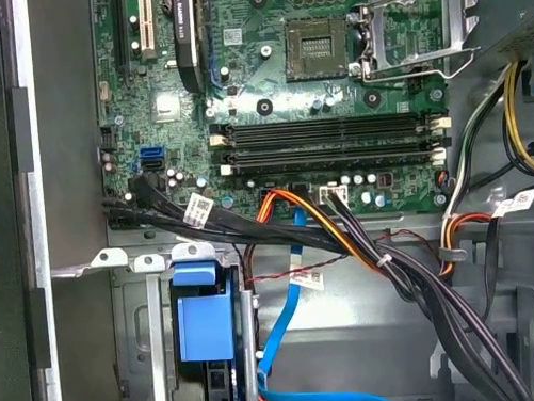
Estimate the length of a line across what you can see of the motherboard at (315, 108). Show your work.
Physical span ~ 24.6 cm
Edges: (98, 108), (446, 108)
Span in the image = 446 - 98 = 348 px
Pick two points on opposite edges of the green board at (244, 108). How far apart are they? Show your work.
Physical span ~ 24.5 cm
Edges: (99, 108), (446, 108)
Span in the image = 446 - 99 = 347 px
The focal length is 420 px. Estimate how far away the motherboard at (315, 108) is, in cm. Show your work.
Depth = focal length * physical span / span in the image = 420 * 24.6 / 348 = 29.7 cm
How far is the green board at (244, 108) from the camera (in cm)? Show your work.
Depth = focal length * physical span / span in the image = 420 * 24.5 / 347 = 29.7 cm
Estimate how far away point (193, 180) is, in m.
0.304
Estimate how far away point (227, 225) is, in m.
0.240
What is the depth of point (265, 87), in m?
0.300
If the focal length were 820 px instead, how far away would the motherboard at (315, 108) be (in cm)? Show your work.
Depth = focal length * physical span / span in the image = 820 * 24.6 / 348 = 58.0 cm
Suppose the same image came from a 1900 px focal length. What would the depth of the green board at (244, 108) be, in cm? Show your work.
Depth = focal length * physical span / span in the image = 1900 * 24.5 / 347 = 134.1 cm
